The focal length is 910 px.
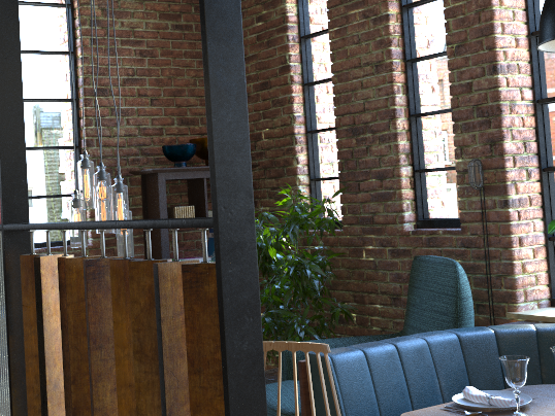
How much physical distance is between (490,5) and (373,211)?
4.47ft

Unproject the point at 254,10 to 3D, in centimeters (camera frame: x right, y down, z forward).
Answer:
(-16, -134, 612)

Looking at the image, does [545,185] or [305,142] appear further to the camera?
[305,142]

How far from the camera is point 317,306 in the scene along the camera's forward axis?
17.6ft

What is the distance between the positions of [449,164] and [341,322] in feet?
4.00

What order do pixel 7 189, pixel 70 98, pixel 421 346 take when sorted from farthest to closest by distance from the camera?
pixel 70 98, pixel 421 346, pixel 7 189

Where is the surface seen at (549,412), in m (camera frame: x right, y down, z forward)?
(0.91, 0.69, 3.23)

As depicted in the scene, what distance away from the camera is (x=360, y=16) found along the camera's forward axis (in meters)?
5.27

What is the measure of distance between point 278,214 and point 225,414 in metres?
5.01

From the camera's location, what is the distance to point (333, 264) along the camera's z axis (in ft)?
17.4

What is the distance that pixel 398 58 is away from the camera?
16.9ft

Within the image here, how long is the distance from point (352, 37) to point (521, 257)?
1.64 metres

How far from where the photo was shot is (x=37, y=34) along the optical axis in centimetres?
568

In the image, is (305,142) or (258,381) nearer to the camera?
(258,381)

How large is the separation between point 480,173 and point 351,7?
136cm

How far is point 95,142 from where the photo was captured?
19.0 feet

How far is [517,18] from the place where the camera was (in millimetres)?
4619

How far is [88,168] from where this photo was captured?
4.05m

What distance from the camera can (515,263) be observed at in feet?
14.9

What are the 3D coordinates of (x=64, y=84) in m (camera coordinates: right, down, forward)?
(-1.39, -0.80, 5.78)

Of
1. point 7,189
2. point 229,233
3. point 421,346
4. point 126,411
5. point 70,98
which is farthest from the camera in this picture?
point 70,98

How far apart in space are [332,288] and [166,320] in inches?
179
